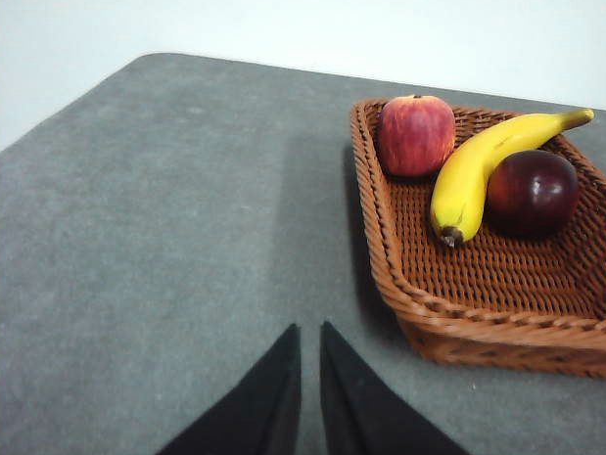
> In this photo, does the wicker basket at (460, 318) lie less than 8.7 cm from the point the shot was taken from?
No.
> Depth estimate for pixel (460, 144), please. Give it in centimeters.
43 cm.
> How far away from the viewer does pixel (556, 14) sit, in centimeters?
64 cm.
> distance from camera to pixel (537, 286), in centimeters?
31 cm.
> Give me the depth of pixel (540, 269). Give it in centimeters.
32 cm.
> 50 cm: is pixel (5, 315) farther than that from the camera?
No.
